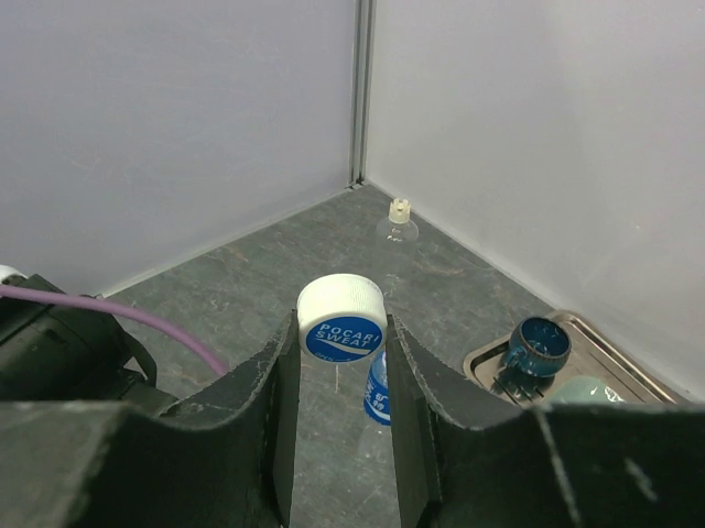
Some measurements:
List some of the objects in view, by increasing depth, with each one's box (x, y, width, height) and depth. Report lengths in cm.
dark teal cup: [503, 317, 68, 60]; 66.6 cm
clear plastic bottle: [375, 198, 44, 103]; 69.4 cm
metal tray: [463, 310, 223, 97]; 69.9 cm

